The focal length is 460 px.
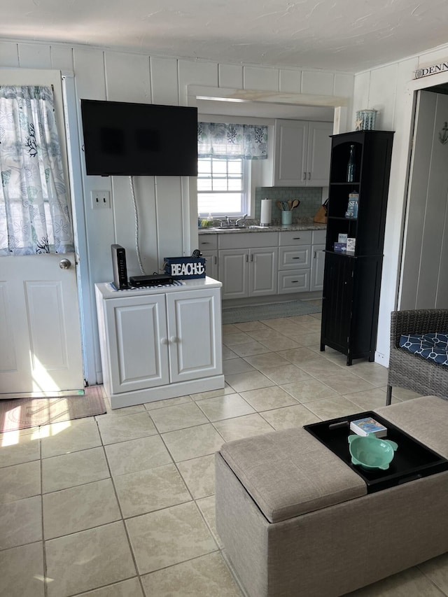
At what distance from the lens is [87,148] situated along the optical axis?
9.61 feet

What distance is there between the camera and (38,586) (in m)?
1.68

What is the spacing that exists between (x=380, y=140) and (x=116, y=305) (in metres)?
2.24

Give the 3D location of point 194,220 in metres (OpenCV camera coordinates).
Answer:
(-0.22, -0.59, 3.46)

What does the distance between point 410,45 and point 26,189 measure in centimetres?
262

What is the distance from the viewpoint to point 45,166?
2883 mm

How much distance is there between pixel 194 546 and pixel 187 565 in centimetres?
10

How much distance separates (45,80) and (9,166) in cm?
57

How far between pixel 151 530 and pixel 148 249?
1.97 metres

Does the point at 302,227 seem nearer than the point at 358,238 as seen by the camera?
No

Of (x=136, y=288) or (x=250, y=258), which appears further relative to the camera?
(x=250, y=258)

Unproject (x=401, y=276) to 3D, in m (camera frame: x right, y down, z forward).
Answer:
(1.35, -0.16, 3.50)

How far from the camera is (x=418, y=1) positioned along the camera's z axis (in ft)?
7.30

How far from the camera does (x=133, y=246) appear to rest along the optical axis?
3328mm

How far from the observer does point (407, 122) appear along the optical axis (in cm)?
329

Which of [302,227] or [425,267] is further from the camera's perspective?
[302,227]

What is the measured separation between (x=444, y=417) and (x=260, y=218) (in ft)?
14.1

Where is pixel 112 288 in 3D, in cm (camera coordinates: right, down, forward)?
(-73, -6, 302)

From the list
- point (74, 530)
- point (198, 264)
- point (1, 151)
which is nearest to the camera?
point (74, 530)

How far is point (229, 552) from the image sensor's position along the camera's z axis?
174cm

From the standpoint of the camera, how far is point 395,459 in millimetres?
1724

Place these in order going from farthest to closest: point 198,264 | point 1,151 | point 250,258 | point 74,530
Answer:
point 250,258 > point 198,264 > point 1,151 > point 74,530

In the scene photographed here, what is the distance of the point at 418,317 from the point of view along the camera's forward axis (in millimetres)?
2844
